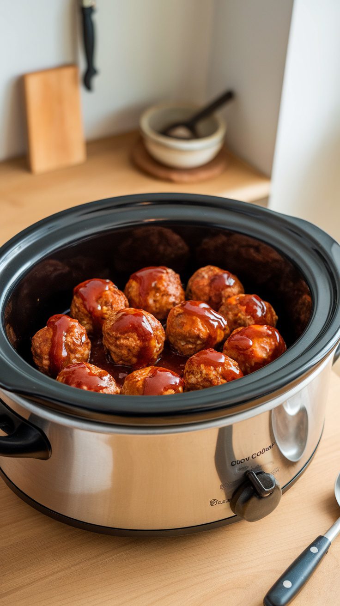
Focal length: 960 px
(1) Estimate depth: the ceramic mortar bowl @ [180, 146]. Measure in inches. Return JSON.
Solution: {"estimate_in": 61}
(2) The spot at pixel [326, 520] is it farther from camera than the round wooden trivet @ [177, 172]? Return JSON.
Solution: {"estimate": false}
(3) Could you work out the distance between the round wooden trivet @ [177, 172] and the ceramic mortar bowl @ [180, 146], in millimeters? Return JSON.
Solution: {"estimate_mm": 58}
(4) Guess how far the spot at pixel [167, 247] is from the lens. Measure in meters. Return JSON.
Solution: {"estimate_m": 1.24}
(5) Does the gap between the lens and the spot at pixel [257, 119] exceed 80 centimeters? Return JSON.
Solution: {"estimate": true}
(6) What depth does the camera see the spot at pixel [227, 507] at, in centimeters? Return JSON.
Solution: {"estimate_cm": 105}
